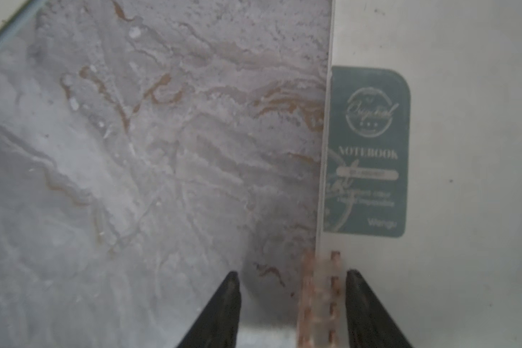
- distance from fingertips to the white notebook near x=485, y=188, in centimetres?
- 8.6 cm
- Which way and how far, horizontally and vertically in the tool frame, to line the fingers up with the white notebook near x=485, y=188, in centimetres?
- right 7.8 cm and up 3.0 cm
